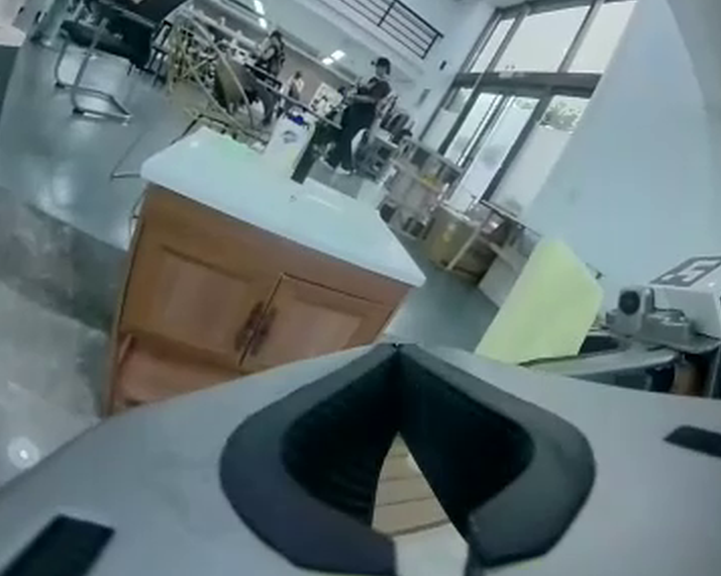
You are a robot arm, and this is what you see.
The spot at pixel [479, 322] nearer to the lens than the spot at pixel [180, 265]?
No.
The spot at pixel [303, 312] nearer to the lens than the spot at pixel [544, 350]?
No.
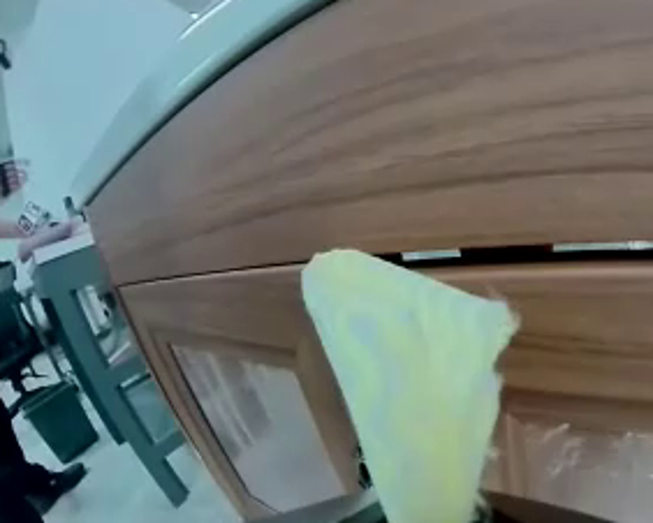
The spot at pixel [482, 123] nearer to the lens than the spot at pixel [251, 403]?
Yes.
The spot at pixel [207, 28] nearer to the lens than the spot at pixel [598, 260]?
No.
